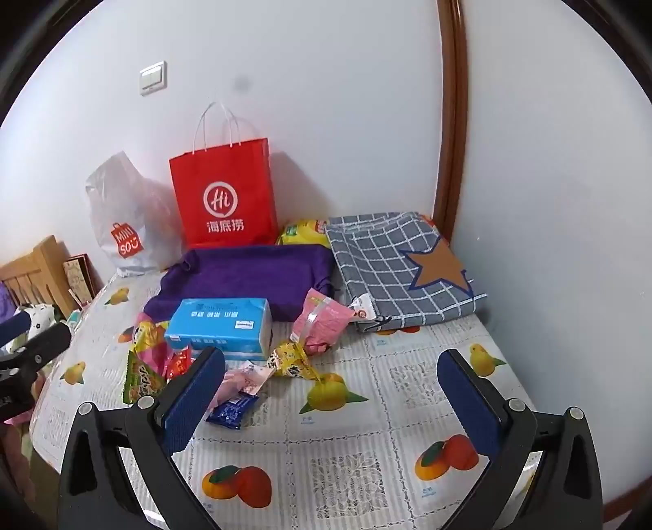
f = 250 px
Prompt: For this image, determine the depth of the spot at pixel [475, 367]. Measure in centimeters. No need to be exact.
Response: 32 centimeters

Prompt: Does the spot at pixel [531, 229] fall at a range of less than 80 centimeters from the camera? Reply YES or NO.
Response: YES

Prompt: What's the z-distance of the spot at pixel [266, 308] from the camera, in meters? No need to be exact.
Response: 0.37 meters

